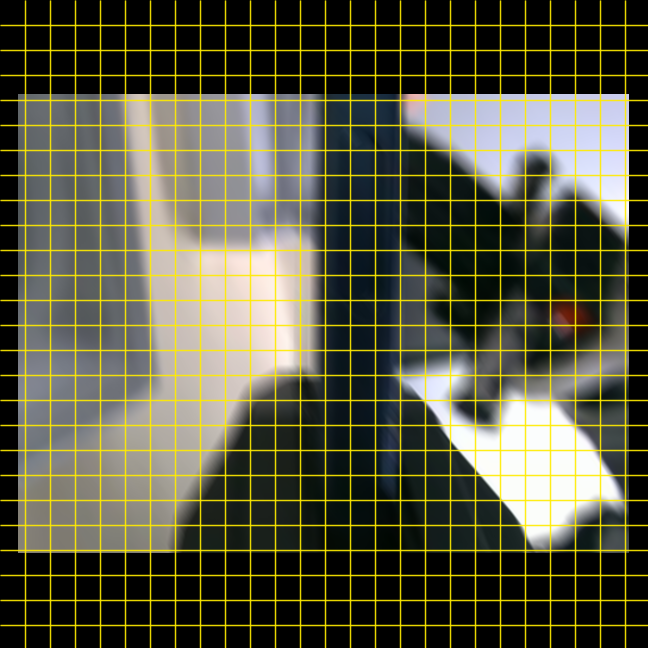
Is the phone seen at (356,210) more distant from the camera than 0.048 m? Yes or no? Yes
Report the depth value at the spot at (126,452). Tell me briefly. Somewhere near 0.178 m.
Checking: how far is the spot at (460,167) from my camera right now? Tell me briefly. Maybe 0.202 m.
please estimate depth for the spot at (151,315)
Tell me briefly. It's 0.190 m away.
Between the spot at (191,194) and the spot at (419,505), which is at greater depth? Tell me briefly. The spot at (191,194) is more distant.
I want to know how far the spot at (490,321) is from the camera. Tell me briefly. The camera is 0.190 m from the spot at (490,321).
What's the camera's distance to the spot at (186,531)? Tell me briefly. Somewhere near 0.061 m.
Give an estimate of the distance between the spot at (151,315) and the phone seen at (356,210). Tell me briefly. Roughly 0.141 m.
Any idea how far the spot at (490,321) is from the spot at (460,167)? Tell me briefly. Looks like 0.054 m.
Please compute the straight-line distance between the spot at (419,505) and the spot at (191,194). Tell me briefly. Close to 0.178 m.
